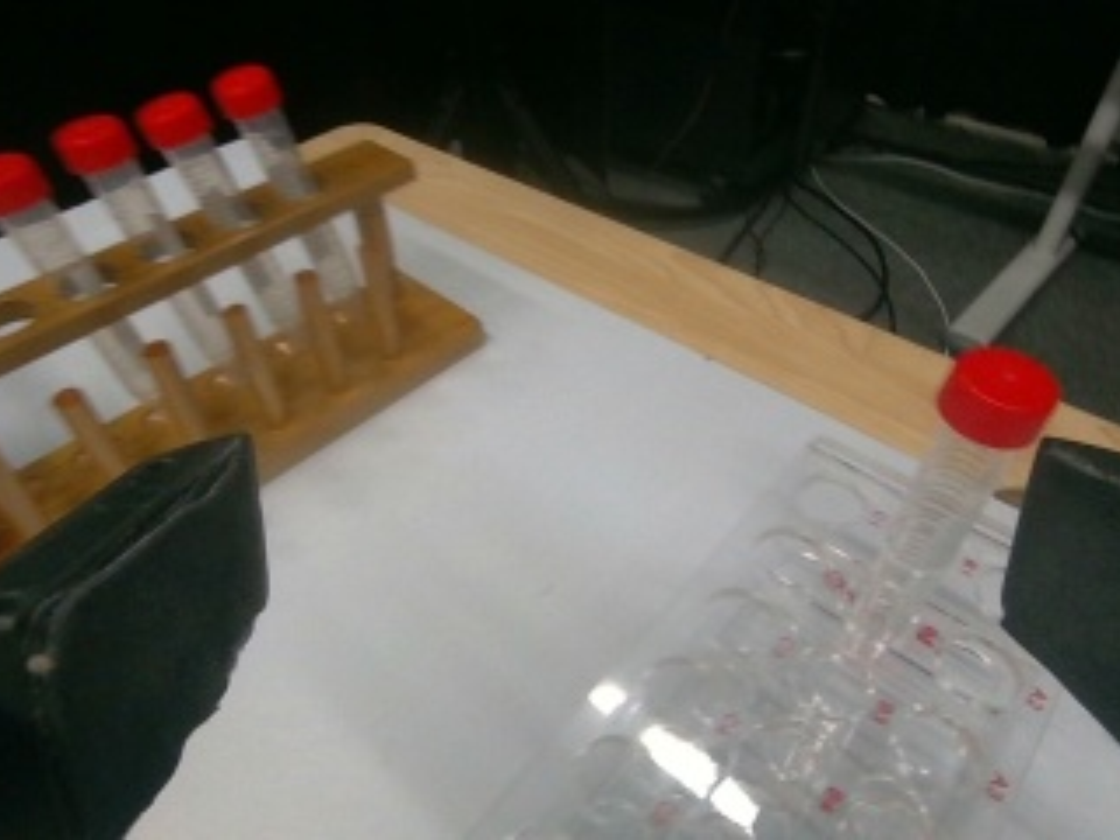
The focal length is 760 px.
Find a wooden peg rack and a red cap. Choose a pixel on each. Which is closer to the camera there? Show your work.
Wooden peg rack: at (306, 379), depth ≈ 33.3 cm
Red cap: at (1002, 393), depth ≈ 15.2 cm
Comparison: 15.2 < 33.3
Answer: red cap
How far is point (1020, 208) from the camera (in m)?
1.616
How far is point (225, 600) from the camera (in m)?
0.078
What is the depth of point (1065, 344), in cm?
128.4
